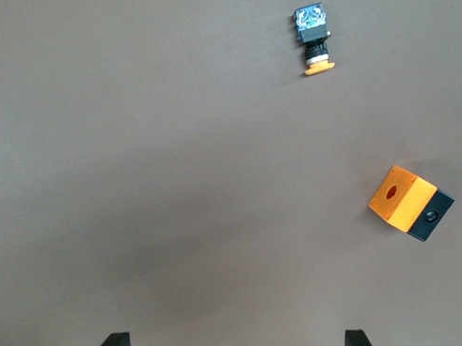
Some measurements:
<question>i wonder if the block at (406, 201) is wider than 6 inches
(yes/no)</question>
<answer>No.</answer>
